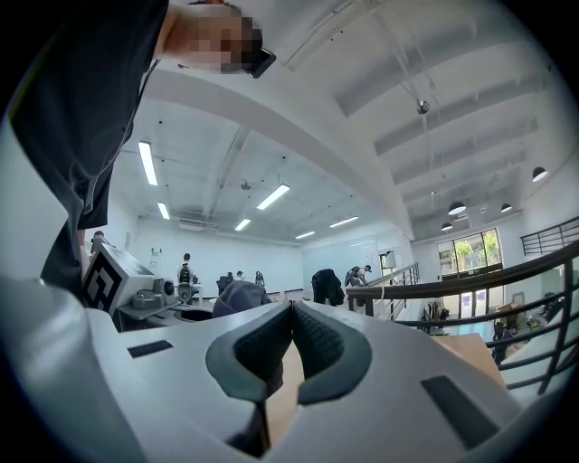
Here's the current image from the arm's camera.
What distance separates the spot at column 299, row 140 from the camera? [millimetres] 964 mm from the camera.
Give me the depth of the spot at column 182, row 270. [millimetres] The camera is 2386 mm from the spot at column 182, row 270.
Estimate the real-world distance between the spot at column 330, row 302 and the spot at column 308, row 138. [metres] About 2.302 m apart.
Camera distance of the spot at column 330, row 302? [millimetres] Close to 2120 mm.
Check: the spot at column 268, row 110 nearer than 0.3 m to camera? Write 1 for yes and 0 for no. 0
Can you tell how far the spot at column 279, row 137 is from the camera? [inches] Approximately 36.3 in.
